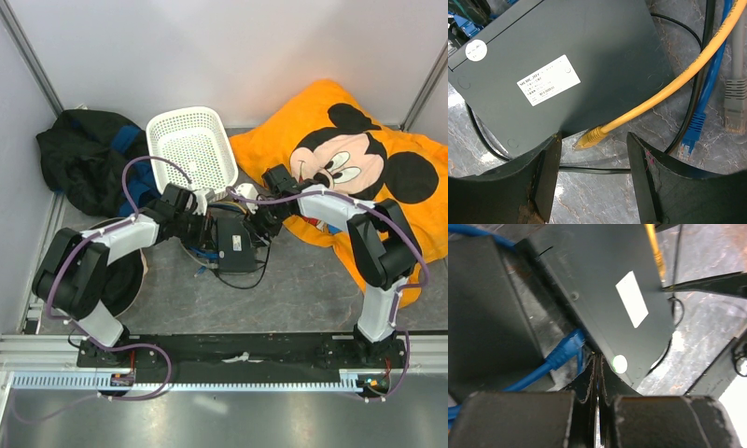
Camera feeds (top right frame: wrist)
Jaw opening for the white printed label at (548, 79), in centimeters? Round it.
2 centimeters
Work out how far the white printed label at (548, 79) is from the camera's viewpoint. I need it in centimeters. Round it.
13 centimeters
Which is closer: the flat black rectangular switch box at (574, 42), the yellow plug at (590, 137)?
The flat black rectangular switch box
